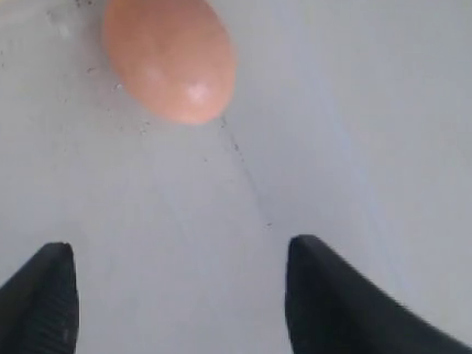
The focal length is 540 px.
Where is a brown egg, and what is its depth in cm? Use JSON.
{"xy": [168, 47], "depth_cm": 17.4}
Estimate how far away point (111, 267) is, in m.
0.206
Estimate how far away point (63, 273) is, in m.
0.106
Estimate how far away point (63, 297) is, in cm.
10.7
